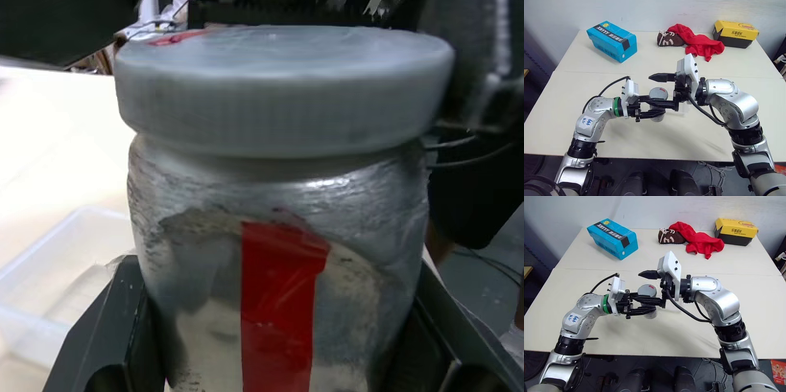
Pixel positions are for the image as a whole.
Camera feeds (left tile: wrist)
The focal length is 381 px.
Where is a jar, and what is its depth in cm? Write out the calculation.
Pixel: (279, 305)
Edge pixels: (134, 237), (423, 237)
Size in the image = 423 - 134 = 289 px
True size ≈ 4.7 cm
Distance = focal length * true size / size in the image = 381 * 4.7 / 289 = 6.2 cm
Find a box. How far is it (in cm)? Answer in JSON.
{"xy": [39, 295], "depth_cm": 25.4}
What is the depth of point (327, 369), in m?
0.064
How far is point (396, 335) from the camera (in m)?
0.066
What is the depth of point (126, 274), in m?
0.074
